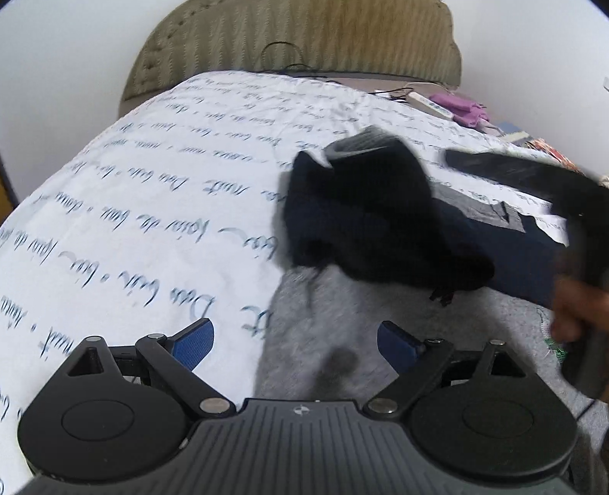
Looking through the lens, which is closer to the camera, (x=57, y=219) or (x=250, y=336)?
(x=250, y=336)

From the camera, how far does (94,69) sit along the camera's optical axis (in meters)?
0.493

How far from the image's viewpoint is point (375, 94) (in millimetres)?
806

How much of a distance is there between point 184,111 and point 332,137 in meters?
0.249

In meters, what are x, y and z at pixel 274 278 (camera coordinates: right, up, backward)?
(-0.022, -0.023, -0.210)

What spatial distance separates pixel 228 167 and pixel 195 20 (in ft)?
2.121

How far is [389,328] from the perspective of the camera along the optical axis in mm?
127

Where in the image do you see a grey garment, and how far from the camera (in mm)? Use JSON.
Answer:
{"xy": [342, 336], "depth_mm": 177}

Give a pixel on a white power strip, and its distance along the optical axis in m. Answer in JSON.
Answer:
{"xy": [430, 105], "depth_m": 0.831}

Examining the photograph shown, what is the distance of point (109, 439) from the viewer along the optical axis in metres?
0.040

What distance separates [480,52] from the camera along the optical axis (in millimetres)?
1470

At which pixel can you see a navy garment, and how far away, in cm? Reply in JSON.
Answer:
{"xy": [364, 216], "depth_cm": 24.2}

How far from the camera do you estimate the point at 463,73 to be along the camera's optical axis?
65.96 inches

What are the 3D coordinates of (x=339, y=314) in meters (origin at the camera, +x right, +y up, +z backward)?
(0.024, -0.045, -0.187)

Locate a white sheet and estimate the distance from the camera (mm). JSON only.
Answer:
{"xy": [149, 189], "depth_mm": 260}

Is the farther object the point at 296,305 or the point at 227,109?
the point at 227,109

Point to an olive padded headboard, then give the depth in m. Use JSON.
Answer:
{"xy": [296, 39], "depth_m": 0.804}

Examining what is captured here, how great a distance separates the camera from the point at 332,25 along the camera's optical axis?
0.837 meters

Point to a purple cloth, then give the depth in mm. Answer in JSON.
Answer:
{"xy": [461, 107], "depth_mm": 843}

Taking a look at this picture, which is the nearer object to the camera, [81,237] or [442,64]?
[81,237]

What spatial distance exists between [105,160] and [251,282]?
268 mm

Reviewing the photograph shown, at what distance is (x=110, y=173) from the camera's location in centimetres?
27.1

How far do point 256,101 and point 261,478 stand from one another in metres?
0.551
